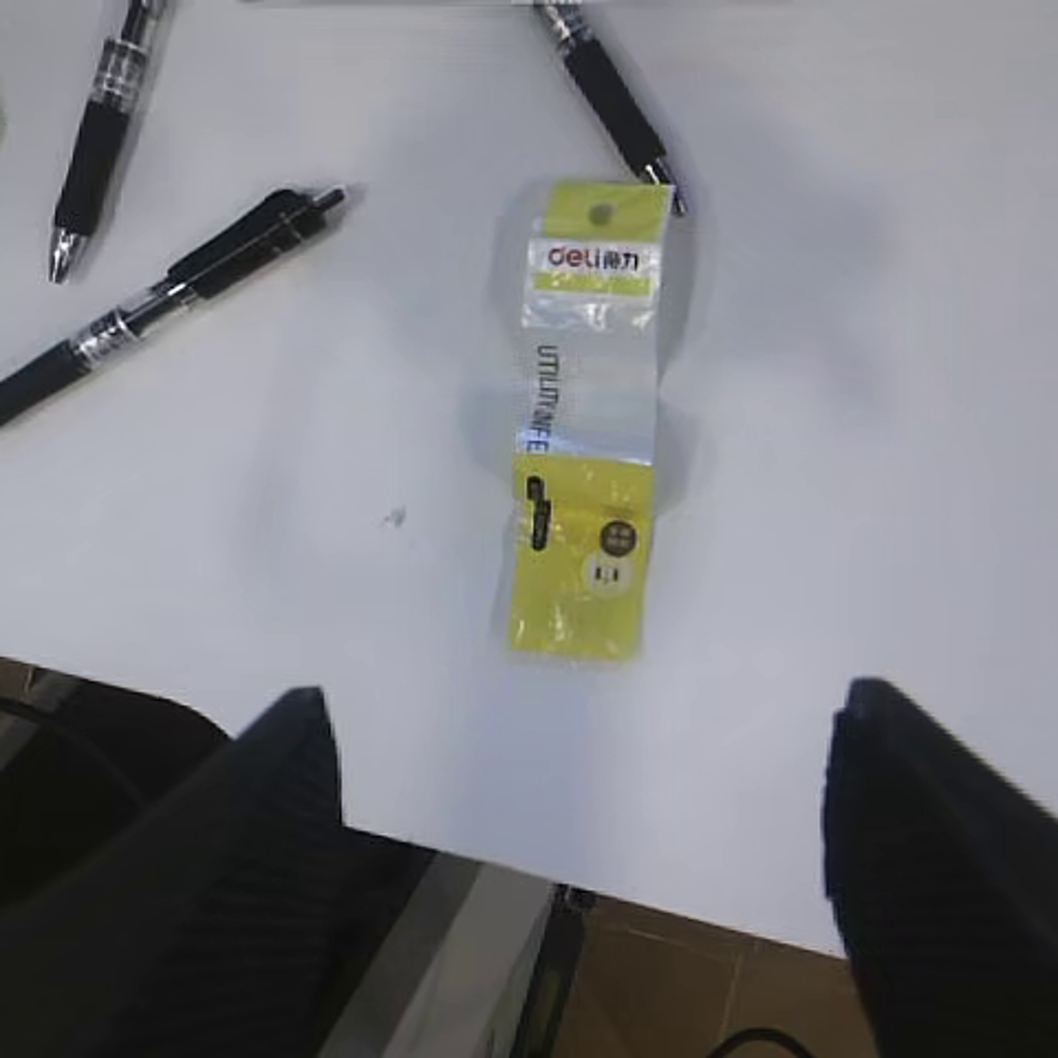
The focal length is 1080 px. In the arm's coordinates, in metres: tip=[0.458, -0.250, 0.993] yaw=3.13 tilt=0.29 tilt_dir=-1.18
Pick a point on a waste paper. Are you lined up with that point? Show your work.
Waste paper: pixel (587, 452)
Going straight down, the gripper lands at: (638, 473)
Gap right in the picture ≈ -0.015 m
Gap up in the picture ≈ 0.006 m
Picture right, in the arm's axes = (cos(yaw), sin(yaw)) = (cos(3.13), sin(3.13)) = (-1.000, 0.012)
Picture up, in the arm's axes = (-sin(yaw), cos(yaw)) = (-0.012, -1.000)
Move = gap right × picture right + gap up × picture up = -0.015 × (-1.000, 0.012) + 0.006 × (-0.012, -1.000) = (0.015, -0.006) m
Goal = tip + move = (0.458, -0.250) + (0.015, -0.006) = (0.473, -0.256) m
Distance to move = √(0.015² + (-0.006)²) = 0.016 m
Lined up (within 0.02 m)? 0.016 < 0.02, so yes
